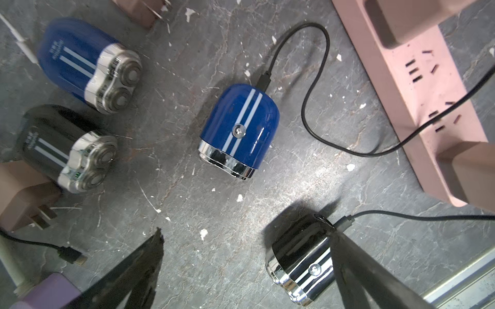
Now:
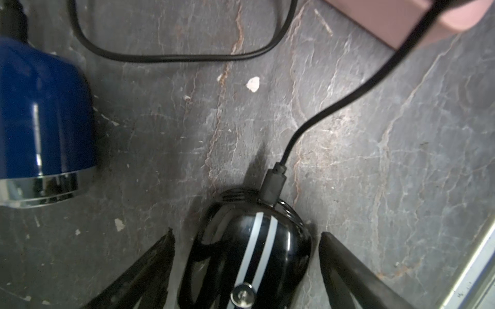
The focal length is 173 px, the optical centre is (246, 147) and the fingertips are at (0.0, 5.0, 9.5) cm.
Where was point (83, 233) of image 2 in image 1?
[216, 192]
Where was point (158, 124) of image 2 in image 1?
[292, 159]
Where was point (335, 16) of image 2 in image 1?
[404, 158]
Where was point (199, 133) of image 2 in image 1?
[311, 175]
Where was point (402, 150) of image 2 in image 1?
[402, 237]
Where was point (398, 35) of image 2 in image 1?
[429, 186]
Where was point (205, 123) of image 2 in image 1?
[316, 172]
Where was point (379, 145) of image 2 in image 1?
[393, 229]
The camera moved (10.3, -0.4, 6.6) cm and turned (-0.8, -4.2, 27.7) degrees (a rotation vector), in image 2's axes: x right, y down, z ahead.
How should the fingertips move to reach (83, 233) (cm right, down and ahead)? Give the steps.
Same point in image 1: (216, 192)
Lens distortion: small
Without the rotation = (216, 192) rotated by (0.8, 4.2, -27.7) degrees = (252, 195)
Parallax in x = 252 - 83 = 169 px
Pixels from centre = 252 - 246 = 6 px
Depth = (focal length · move right - pixels from centre · move ahead) / parallax = (173 · 10.3 - 6 · 6.6) / 169 = (1781.9 - 39.6) / 169 = 1742.3 / 169 = 10.3 cm
Right of the camera ≈ -9.7 cm
Down from the camera ≈ 4.8 cm
Offset = (right, down, depth) - fingertips = (-9.7, 4.8, 10.3) - (0.0, 5.0, 9.5) = (-9.7, -0.2, 0.8) cm
If I closed now, would that point be between the fingertips? no
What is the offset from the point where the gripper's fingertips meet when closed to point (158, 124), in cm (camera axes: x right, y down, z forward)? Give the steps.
Same point in image 1: (292, 159)
Lens distortion: small
Without the rotation = (292, 159) rotated by (0.8, 4.2, -27.7) degrees = (305, 131)
Parallax in x = 305 - 158 = 147 px
Pixels from centre = 305 - 246 = 59 px
Depth = (focal length · move right - pixels from centre · move ahead) / parallax = (173 · 10.3 - 59 · 6.6) / 147 = (1781.9 - 389.4) / 147 = 1392.5 / 147 = 9.5 cm
Right of the camera = (x - centre x) · depth / focal length = (158 - 246) · 9.5 / 173 = -4.8 cm
Down from the camera = (y - centre y) · depth / focal length = (124 - 147) · 9.5 / 173 = -1.3 cm
Offset = (right, down, depth) - fingertips = (-4.8, -1.3, 9.5) - (0.0, 5.0, 9.5) = (-4.8, -6.3, 0.0) cm
If I closed now, would that point be between the fingertips? no
